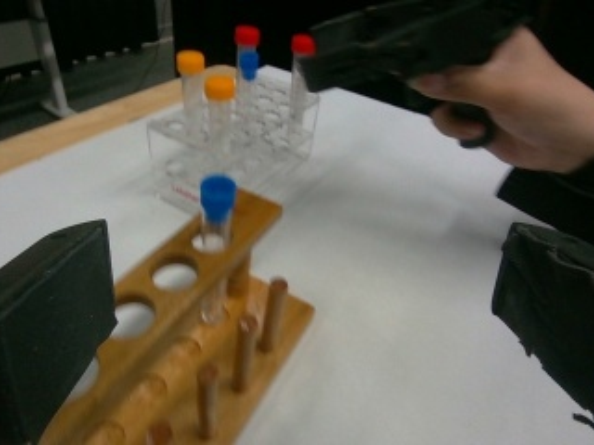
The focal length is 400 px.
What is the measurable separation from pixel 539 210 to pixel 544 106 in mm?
183

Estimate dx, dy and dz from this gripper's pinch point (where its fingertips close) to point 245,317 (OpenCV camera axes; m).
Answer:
(-0.024, 0.037, 0.071)

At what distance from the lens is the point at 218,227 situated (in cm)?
18.8

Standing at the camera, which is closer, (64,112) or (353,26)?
(353,26)

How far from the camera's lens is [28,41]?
1.489 m

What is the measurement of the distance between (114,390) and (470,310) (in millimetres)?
254

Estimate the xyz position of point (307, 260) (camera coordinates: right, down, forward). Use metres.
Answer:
(0.007, 0.030, 0.325)

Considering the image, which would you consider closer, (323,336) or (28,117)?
(323,336)

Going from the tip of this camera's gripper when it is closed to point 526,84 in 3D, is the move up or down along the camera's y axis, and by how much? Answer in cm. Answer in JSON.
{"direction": "up", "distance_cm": 8.8}

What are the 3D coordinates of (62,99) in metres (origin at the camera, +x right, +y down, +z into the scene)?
(-0.991, -0.522, 1.621)

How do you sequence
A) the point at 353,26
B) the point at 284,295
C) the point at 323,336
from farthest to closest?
the point at 353,26 > the point at 323,336 > the point at 284,295

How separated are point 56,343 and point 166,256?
0.415 feet

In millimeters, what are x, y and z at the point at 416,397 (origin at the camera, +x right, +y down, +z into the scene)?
(71, 105, 246)

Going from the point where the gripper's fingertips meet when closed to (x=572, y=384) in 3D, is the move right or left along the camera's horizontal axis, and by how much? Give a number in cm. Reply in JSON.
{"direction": "right", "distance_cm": 4.8}

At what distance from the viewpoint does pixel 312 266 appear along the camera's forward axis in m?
0.321

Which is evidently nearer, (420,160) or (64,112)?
(420,160)

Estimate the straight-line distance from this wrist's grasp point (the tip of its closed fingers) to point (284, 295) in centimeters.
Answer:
9.9

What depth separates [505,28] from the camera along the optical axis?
0.755ft

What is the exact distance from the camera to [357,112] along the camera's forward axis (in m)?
0.559

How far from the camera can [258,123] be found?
352 mm

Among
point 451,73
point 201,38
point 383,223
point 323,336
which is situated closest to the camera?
point 451,73

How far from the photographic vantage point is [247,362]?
0.197 m

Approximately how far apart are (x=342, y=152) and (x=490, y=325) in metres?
0.245

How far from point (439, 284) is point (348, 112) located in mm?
308

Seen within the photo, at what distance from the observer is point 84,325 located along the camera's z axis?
0.075 meters

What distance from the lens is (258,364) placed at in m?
0.231

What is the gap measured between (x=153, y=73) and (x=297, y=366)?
2254 mm
